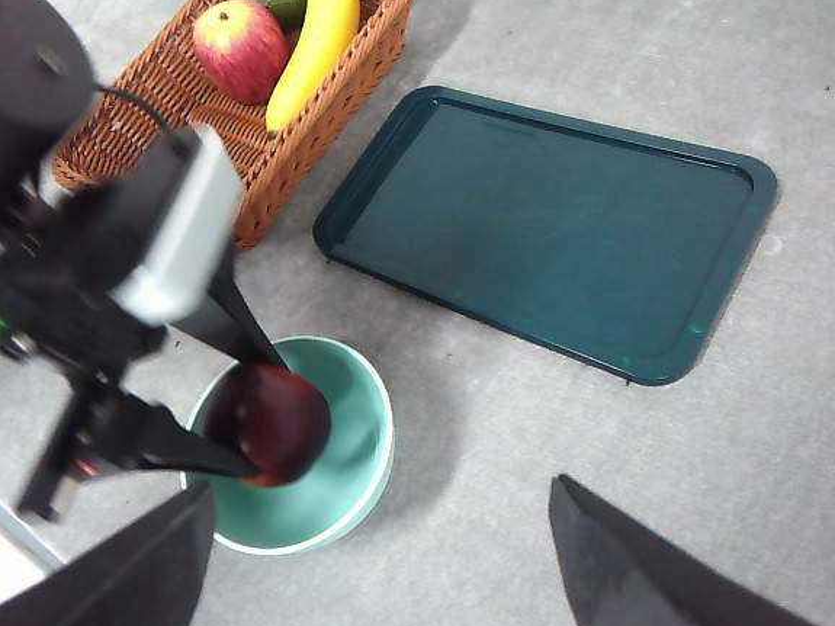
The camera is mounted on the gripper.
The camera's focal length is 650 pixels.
If the green bowl at pixel (301, 516) were picked up and set down at the dark tray at pixel (597, 241), which way would it have moved across the image: left or right? Answer in JSON.
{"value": "right"}

If the robot picked up the green bowl at pixel (301, 516) and carried it over to the dark tray at pixel (597, 241), would it move up or down in the image? Answer in JSON.
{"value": "up"}

Would the gripper's fingertips be past the green bowl at pixel (301, 516) after a 12cm push forward? Answer in JSON.
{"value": false}

Looking at this image, if the gripper moves 50cm forward, will the fingertips stop short of the dark tray at pixel (597, 241)? Answer in JSON.
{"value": false}

